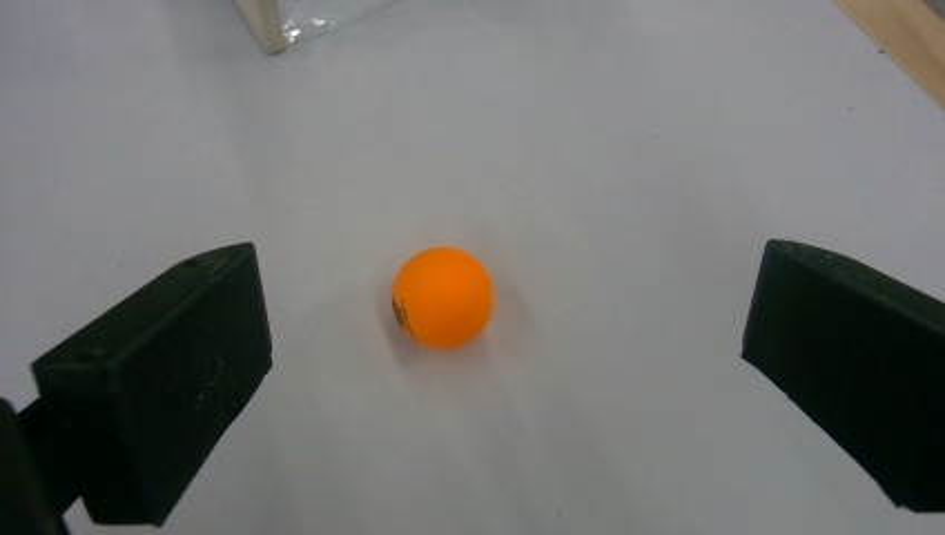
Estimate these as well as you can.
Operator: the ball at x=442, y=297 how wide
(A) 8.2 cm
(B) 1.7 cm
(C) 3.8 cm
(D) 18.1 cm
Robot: C
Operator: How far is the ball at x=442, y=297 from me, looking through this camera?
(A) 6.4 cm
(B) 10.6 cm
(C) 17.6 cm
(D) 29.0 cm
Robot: C
